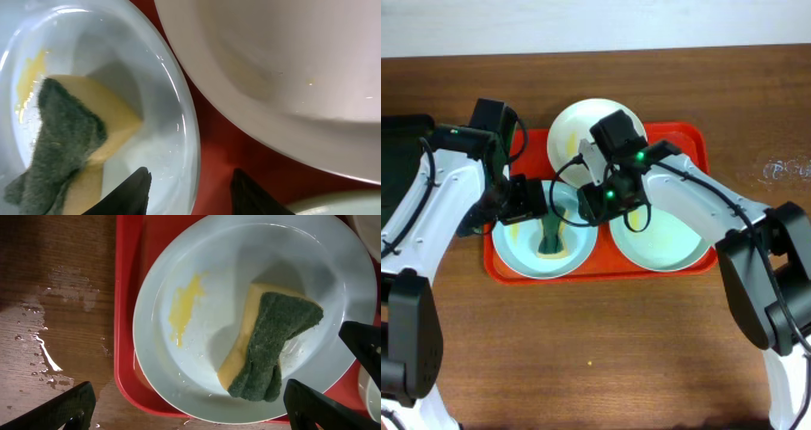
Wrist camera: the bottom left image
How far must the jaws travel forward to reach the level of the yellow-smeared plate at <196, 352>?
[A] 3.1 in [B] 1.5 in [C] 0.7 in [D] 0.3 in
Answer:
A
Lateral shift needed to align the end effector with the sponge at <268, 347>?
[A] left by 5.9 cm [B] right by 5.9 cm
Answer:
B
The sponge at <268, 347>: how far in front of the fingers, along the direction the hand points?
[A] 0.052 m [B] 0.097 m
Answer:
A
